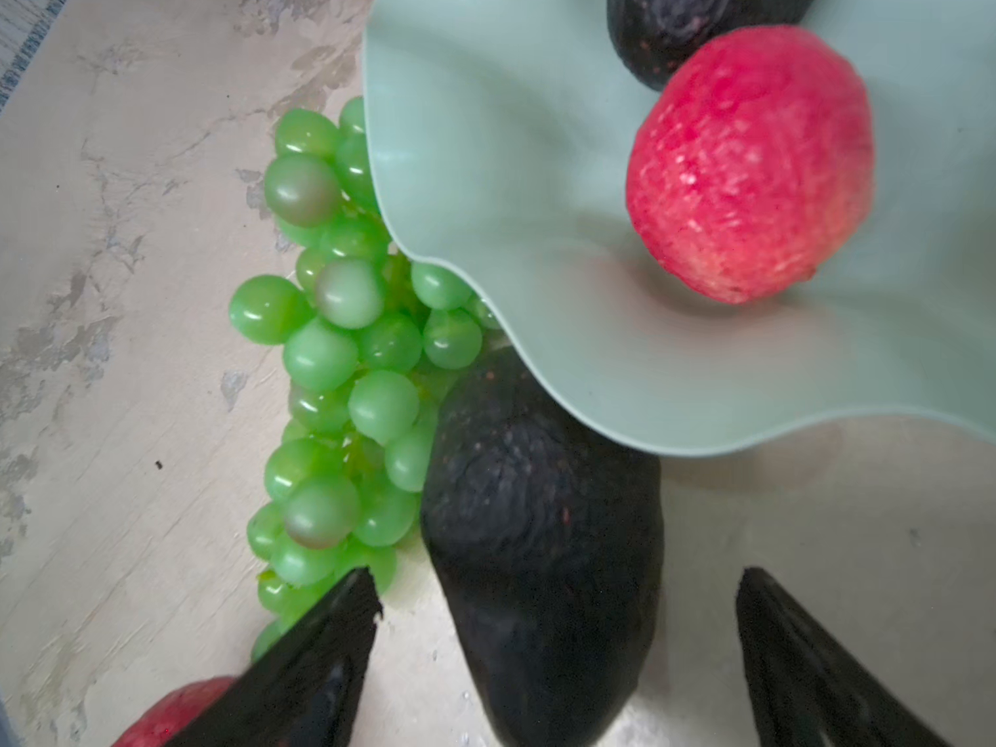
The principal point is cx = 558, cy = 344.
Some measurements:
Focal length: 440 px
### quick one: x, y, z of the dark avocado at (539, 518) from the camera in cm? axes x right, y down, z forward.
(-0.4, 3.3, 9.2)

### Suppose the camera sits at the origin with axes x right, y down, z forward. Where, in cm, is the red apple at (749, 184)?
(4.1, -3.2, 9.3)

